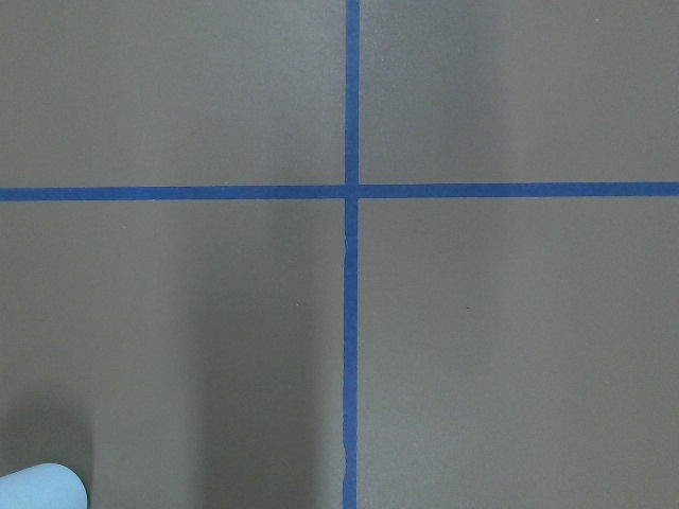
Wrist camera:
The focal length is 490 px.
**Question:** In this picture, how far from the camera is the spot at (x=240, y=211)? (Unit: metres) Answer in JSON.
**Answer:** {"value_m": 0.360}

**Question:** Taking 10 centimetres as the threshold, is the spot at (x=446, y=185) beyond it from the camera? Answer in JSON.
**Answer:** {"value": true}

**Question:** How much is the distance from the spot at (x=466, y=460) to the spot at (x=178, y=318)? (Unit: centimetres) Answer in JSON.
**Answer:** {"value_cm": 23.0}

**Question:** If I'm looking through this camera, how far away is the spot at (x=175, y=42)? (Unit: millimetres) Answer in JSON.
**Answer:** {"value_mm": 367}

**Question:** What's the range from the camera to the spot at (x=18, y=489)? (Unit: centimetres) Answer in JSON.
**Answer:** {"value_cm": 30.4}

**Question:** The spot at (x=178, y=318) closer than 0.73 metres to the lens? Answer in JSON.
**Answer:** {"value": true}

